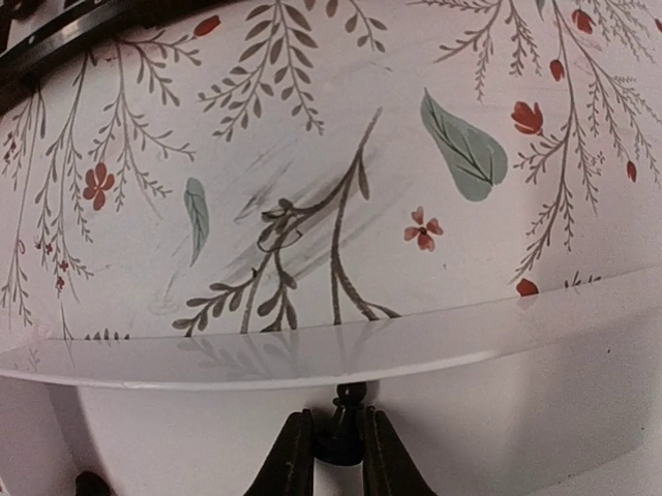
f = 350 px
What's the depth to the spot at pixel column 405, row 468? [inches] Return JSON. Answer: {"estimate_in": 2.5}
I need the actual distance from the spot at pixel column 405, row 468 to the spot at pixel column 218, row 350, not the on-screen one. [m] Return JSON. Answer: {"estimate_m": 0.055}
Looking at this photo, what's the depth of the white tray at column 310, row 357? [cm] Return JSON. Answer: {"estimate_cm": 8.1}
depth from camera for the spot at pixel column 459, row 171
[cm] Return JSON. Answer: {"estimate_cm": 9.3}
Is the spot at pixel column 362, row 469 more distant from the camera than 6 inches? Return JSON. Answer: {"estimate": false}
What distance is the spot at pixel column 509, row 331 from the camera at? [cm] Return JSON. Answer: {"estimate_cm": 7.9}
